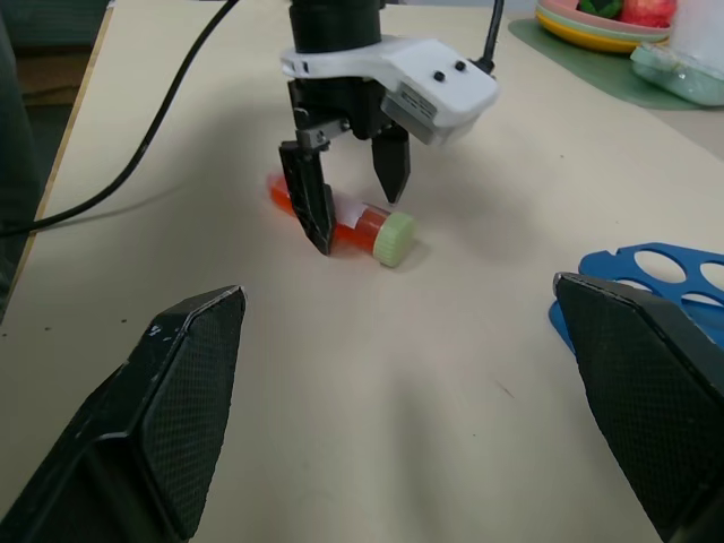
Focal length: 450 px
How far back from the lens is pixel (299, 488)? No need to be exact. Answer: 7 in
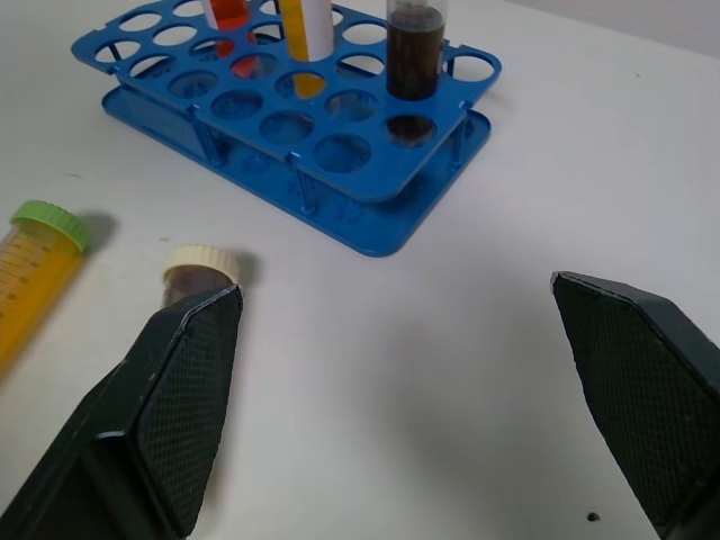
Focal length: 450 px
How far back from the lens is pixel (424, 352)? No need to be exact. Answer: 8 in
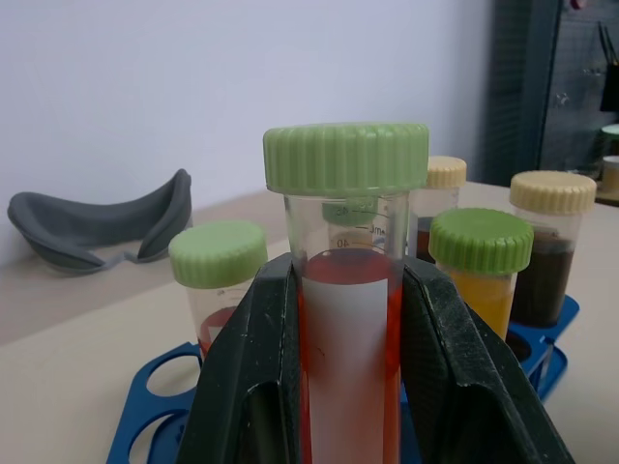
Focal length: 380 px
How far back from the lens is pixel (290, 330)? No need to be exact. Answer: 3 in
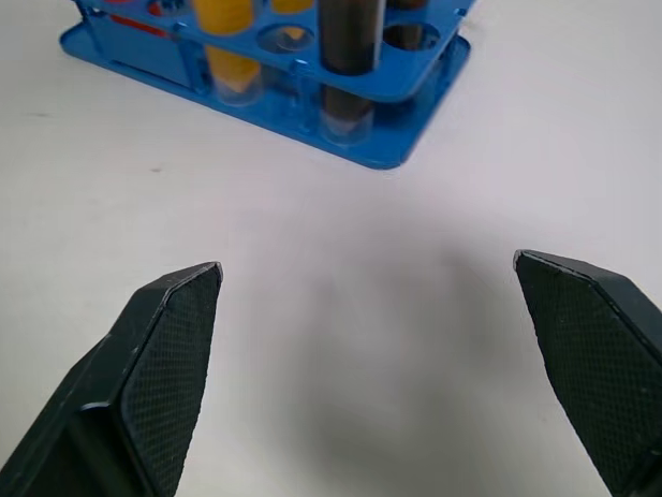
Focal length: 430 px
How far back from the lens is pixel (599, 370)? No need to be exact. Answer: 3 in
